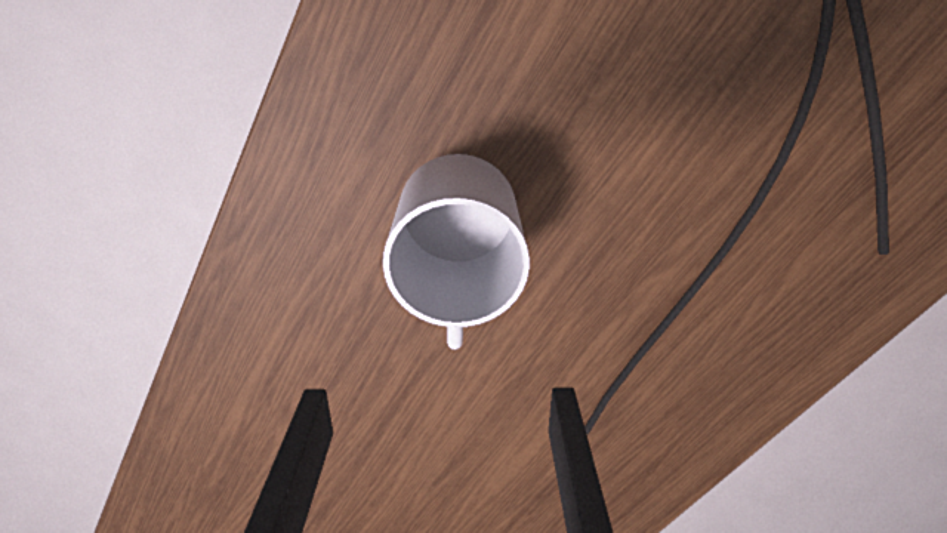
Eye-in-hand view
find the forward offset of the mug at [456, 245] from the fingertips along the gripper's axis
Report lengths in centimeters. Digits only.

20.2

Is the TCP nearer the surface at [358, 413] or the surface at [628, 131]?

surface at [628, 131]

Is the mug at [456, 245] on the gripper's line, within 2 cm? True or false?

False

